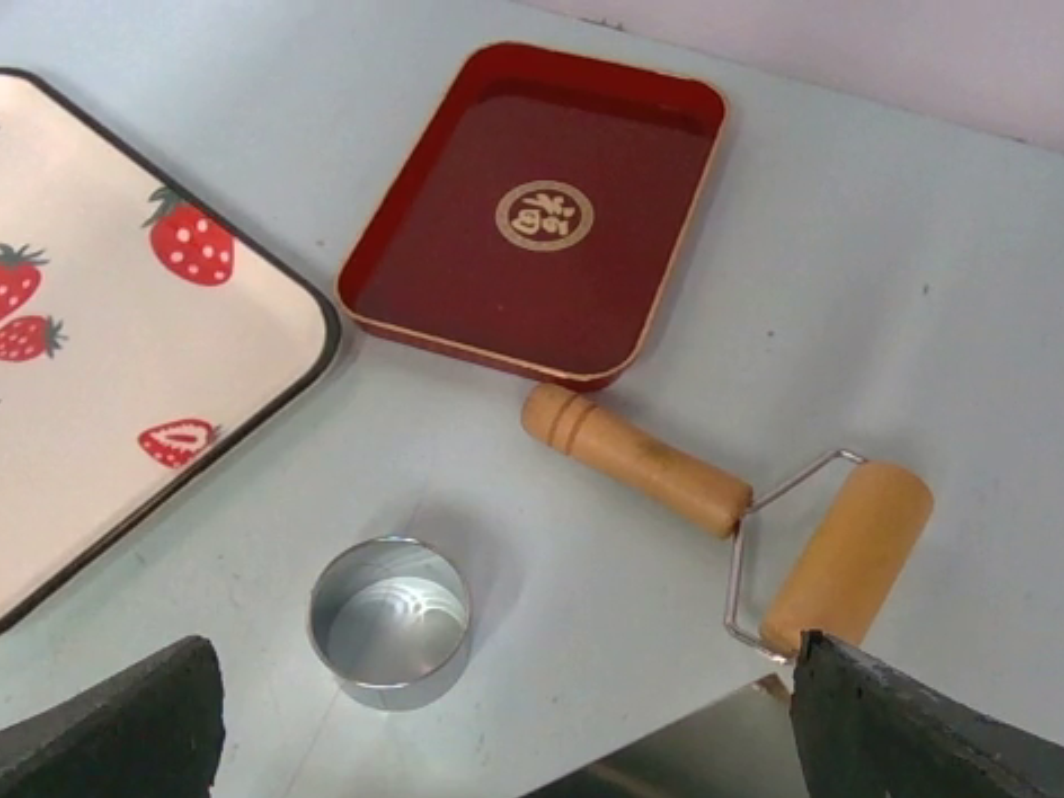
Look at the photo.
the small silvery round cup width estimate: 71 millimetres
estimated depth of the wooden roller at (835, 587): 405 millimetres
nearest to cam (the small silvery round cup|the white strawberry tray at (131, 332)): the small silvery round cup
